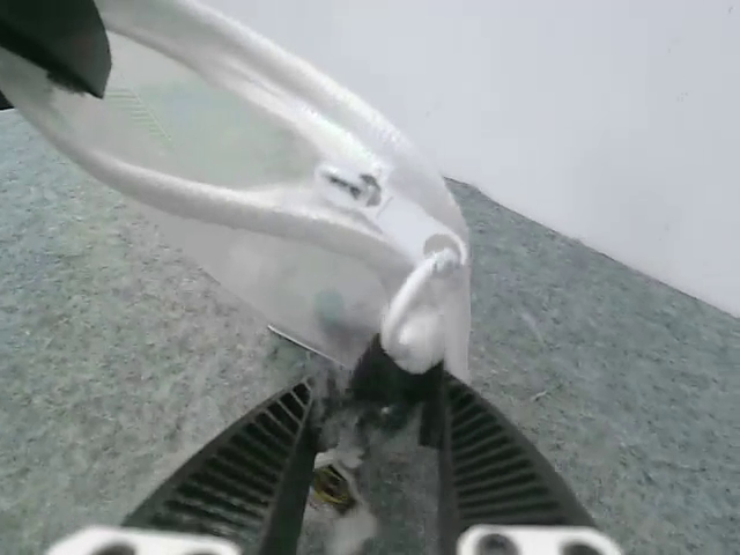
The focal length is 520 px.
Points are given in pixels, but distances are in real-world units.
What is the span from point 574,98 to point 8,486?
1.318 feet

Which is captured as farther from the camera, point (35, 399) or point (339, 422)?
point (35, 399)

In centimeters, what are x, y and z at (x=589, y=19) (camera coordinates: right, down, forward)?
(14.0, -17.3, 35.0)

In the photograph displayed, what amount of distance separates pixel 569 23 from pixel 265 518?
37.9cm

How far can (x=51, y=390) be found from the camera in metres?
0.26

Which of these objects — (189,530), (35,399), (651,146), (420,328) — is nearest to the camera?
(189,530)

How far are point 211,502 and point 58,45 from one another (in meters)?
0.10

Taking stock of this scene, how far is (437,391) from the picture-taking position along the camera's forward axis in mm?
121

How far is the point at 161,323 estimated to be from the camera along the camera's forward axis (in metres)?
0.30

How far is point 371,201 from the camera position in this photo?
0.374 feet

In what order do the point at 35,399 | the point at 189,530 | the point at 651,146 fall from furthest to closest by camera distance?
the point at 651,146, the point at 35,399, the point at 189,530

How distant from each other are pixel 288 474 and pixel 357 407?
0.03 m

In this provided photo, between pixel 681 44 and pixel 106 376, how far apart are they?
1.255 ft

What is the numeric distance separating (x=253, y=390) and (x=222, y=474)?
7.06 inches

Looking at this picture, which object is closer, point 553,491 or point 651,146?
point 553,491

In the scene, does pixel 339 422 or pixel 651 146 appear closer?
pixel 339 422

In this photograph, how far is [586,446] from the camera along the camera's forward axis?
260 millimetres

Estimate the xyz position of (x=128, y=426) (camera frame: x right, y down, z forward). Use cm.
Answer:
(-11.7, 6.9, 24.5)

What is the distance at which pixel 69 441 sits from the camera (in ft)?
0.78

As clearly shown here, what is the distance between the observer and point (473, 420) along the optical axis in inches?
4.26

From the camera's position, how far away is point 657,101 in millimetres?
346

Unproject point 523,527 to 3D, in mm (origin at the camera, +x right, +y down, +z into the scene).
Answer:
(21, 36, 75)

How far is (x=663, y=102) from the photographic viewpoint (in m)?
0.34
